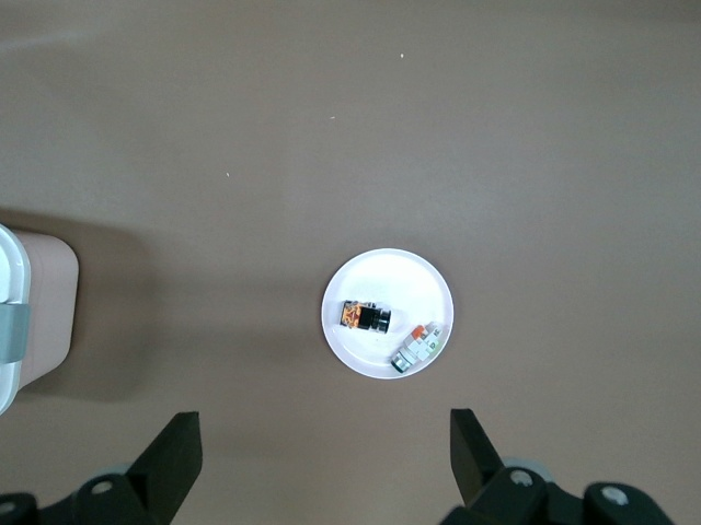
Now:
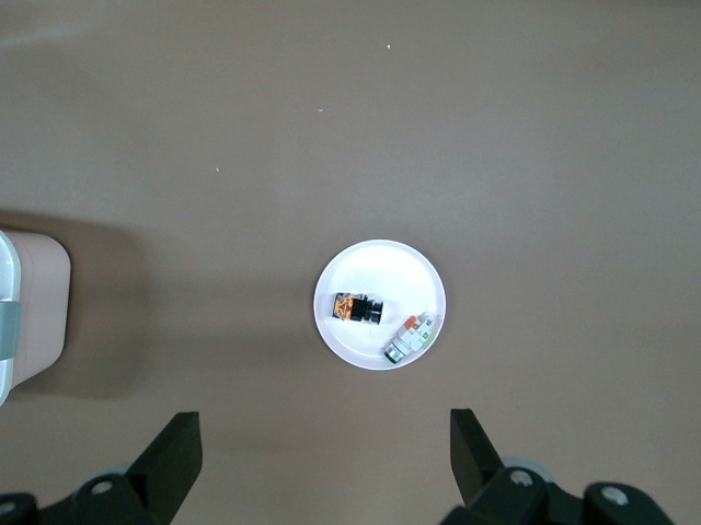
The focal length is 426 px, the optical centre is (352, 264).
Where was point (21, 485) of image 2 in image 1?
[22, 486]
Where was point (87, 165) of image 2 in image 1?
[97, 167]
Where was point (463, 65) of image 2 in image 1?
[476, 75]
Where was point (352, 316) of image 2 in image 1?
[359, 324]
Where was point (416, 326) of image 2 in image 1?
[424, 336]
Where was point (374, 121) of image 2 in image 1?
[385, 130]
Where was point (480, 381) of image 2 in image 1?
[486, 391]
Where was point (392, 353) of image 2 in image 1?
[399, 362]
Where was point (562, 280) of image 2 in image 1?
[570, 293]
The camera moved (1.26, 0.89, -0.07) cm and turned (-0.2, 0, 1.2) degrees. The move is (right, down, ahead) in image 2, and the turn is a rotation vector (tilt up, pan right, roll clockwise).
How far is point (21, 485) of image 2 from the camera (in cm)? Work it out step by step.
In image 1: (22, 486)
Lens distortion: small
Without the rotation = (22, 486) rotated by (0.2, 0, -1.2) degrees = (27, 491)
Shift in x = 27 - 21 = 6 px, too small to triangulate
Depth by eye ≈ 62.7 cm
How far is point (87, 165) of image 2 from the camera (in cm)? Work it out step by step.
In image 1: (97, 167)
Lens distortion: small
Without the rotation = (97, 167) rotated by (0.2, 0, -1.2) degrees = (95, 171)
Shift in x = 95 - 87 = 8 px, too small to triangulate
Depth by eye ≈ 59.6 cm
